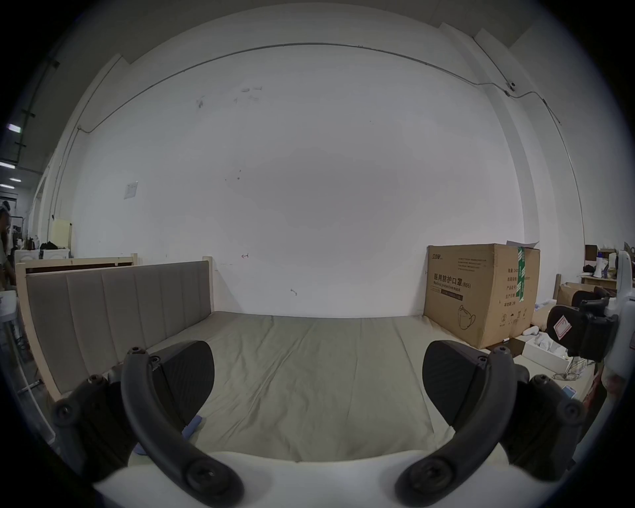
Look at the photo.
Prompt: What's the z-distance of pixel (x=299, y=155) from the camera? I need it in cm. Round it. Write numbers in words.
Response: one hundred nineteen centimetres

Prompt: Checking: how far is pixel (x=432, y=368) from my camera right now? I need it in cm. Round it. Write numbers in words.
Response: seven centimetres

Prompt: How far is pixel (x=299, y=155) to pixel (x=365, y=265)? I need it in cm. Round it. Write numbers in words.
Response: eighty-eight centimetres

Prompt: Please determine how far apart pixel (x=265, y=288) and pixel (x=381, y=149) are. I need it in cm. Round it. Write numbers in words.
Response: one hundred twenty-nine centimetres

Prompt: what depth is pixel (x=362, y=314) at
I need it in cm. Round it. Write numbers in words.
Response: one hundred twenty-one centimetres

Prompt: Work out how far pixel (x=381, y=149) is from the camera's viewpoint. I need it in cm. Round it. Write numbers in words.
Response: one hundred nineteen centimetres

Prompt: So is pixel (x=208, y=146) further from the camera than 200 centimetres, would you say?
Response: no

